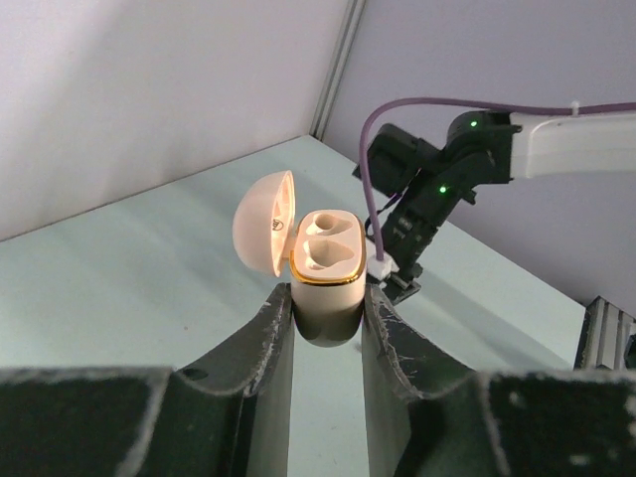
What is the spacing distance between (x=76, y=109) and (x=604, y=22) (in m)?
0.806

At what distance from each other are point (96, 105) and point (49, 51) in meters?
0.090

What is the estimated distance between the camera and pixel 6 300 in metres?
0.495

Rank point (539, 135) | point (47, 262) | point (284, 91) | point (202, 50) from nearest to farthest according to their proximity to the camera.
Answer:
point (539, 135), point (47, 262), point (202, 50), point (284, 91)

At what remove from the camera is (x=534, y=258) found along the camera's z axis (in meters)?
0.891

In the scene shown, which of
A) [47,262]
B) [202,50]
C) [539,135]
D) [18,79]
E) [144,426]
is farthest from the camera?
[202,50]

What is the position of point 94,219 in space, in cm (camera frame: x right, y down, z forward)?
(-32.0, -2.8, 62.7)

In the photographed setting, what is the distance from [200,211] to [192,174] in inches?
4.60

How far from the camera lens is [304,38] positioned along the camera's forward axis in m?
0.831

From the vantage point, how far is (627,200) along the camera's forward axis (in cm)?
75.1

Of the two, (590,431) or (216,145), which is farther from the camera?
(216,145)

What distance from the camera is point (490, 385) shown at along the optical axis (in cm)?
3.6

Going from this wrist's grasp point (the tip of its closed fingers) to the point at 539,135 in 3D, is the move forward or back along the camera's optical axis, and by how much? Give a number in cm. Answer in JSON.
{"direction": "forward", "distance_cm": 25.2}

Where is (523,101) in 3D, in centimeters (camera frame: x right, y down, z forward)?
(38.8, -25.8, 78.8)

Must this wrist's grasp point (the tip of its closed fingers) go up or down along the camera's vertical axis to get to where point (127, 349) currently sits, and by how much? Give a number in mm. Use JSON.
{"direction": "down", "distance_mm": 106}

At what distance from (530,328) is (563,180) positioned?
30.1cm

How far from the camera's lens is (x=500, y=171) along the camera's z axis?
0.423 m

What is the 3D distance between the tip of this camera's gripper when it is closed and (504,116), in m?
0.371

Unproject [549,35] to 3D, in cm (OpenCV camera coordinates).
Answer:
(40.4, -35.5, 72.4)

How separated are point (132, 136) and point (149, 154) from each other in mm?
48

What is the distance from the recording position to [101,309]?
0.519m

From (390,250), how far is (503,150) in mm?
161

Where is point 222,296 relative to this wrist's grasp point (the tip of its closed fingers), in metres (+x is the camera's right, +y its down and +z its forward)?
(-0.134, 0.059, 0.435)

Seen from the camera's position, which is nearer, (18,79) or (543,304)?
(18,79)

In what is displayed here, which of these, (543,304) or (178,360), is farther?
(543,304)

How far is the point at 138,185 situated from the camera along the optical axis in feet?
2.280

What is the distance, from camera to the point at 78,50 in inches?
19.94
